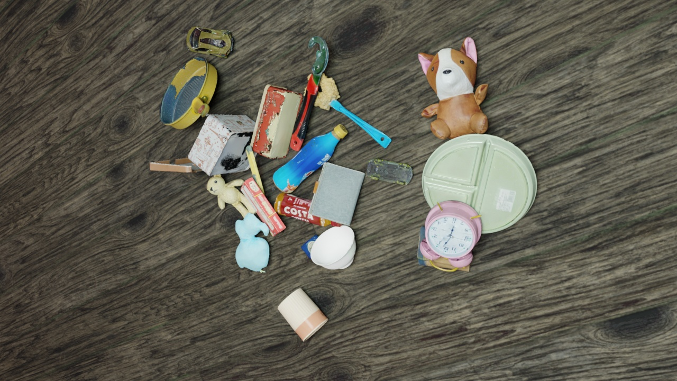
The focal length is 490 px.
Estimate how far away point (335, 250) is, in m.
1.127
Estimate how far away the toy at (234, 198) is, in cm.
127.7
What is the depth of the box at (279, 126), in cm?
117.9
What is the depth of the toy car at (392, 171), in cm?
110.8
